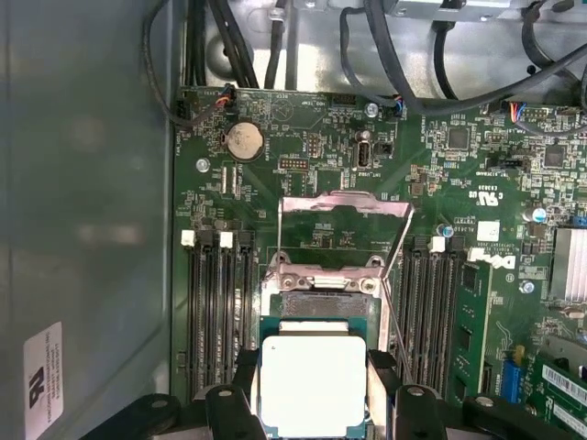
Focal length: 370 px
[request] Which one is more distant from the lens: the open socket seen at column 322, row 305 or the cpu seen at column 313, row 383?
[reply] The open socket.
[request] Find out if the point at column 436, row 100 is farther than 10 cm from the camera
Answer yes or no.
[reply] Yes.
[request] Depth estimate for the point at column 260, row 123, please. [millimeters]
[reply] ~208 mm.
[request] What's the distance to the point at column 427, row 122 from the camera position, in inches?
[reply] ~8.2 in.
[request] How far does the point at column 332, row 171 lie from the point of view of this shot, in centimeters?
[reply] ~21.1 cm.
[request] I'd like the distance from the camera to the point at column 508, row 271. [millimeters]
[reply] ~218 mm.
